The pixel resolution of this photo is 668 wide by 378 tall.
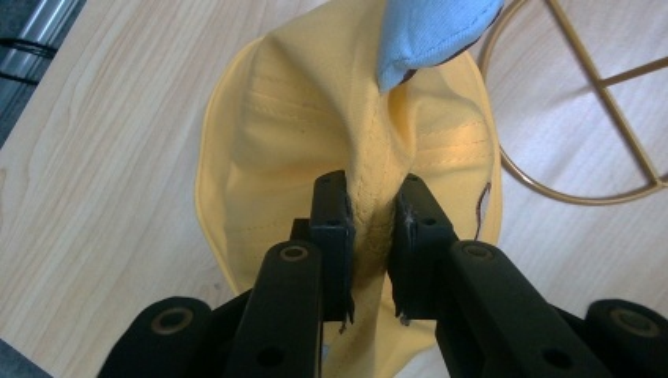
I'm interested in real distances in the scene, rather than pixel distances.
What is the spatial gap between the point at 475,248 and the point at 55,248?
0.32 m

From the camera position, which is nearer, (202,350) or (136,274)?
(202,350)

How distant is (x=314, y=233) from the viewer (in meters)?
0.08

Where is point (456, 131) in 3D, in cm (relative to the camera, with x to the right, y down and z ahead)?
(4.8, -2.2, 13.2)

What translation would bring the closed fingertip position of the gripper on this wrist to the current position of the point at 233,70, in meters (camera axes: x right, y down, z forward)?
(-0.080, -0.090, 0.126)

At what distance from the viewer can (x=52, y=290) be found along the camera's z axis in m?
0.27

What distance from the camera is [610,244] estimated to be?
0.760 ft

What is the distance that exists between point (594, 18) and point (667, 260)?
170 mm

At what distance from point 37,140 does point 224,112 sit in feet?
0.52

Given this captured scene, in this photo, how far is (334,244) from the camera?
80 millimetres

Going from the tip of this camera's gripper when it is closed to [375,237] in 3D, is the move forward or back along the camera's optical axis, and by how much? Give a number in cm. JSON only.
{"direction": "back", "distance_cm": 1.8}

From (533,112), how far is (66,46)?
34.7 centimetres

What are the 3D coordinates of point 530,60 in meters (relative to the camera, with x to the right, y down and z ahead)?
(0.134, -0.087, 0.230)

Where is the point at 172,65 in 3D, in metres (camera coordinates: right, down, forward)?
(-0.119, -0.092, 0.253)

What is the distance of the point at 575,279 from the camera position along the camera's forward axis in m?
0.23

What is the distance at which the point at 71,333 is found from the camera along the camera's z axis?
272 mm

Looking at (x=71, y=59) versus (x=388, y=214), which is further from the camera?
(x=71, y=59)

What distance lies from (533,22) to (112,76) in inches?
12.03

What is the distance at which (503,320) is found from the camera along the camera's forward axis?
5.5 centimetres

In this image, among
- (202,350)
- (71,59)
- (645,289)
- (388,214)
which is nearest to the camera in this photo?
(202,350)

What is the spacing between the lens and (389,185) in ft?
0.30

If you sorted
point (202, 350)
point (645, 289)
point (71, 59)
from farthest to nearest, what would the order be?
point (71, 59) > point (645, 289) > point (202, 350)

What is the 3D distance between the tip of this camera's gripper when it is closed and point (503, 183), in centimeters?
16.4

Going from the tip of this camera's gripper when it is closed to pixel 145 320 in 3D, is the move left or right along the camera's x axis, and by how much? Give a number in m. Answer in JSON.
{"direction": "left", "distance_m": 0.043}

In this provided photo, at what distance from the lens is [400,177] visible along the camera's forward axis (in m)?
0.09

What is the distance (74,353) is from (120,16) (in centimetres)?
26.8
